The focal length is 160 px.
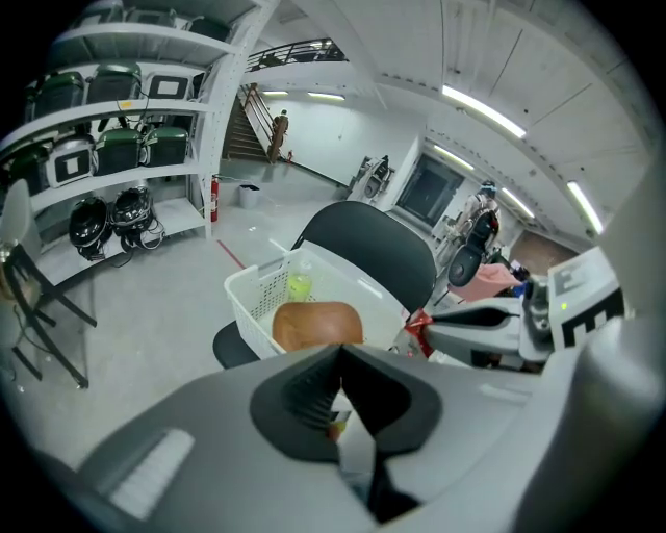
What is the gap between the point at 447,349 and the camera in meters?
0.128

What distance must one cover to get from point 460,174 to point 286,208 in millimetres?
5968

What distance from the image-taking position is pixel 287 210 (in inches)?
84.99

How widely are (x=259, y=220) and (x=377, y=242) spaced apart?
5.490ft

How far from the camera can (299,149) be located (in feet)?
13.921

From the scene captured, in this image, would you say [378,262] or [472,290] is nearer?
[378,262]

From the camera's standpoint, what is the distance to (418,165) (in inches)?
196.29

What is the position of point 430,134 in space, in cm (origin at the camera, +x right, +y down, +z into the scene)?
(253.0, -359.9, 318.2)

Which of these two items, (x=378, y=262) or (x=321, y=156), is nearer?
(x=378, y=262)

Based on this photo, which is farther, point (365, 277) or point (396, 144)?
point (396, 144)

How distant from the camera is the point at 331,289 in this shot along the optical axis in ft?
1.479

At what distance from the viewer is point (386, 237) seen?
0.442 meters

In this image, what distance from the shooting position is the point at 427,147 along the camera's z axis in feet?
12.757

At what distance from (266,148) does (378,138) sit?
9.668 feet

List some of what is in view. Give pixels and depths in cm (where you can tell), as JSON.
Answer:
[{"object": "white basket", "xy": [254, 302], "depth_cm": 36.5}, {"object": "floor", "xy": [136, 313]}, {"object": "black chair", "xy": [365, 246], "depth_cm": 46.0}]

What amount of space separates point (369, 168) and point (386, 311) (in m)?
3.128

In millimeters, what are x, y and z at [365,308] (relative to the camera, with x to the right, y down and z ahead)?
(76, 118, 416)

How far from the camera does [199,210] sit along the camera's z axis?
1.078m
